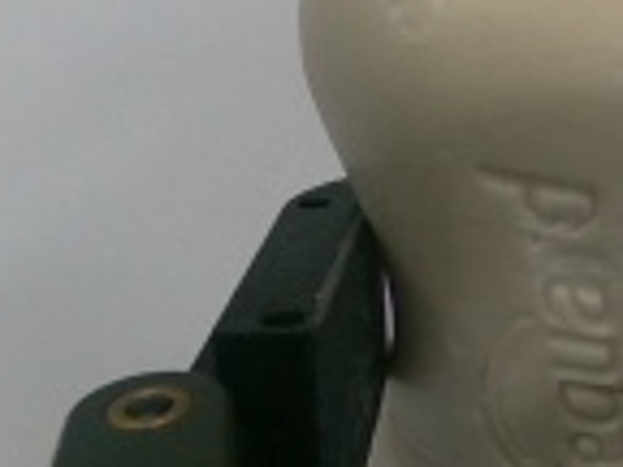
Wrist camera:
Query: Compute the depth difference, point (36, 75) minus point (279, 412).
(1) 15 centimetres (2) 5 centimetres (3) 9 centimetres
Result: 1
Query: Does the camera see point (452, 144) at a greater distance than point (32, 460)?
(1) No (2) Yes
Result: 1
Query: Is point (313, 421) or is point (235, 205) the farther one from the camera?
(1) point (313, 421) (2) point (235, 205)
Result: 2
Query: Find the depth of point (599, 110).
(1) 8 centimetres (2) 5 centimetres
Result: 1
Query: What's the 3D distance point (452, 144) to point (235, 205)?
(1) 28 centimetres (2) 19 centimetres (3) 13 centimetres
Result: 3
